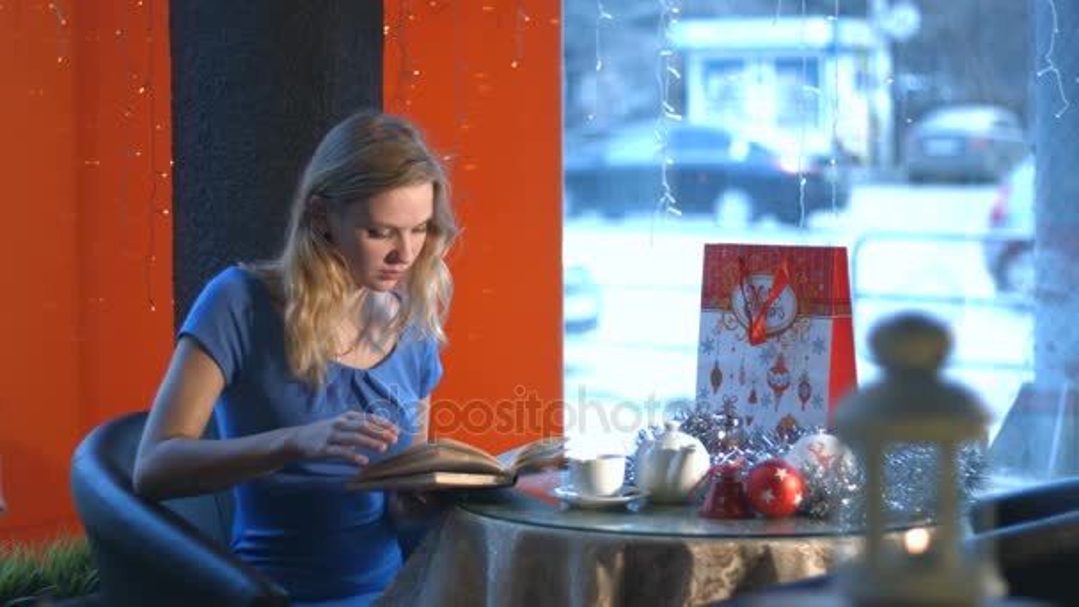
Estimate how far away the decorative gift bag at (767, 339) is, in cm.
230.1
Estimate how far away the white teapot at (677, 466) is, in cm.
211.7
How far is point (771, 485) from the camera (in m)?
2.002
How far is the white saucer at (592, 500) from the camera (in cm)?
207.0
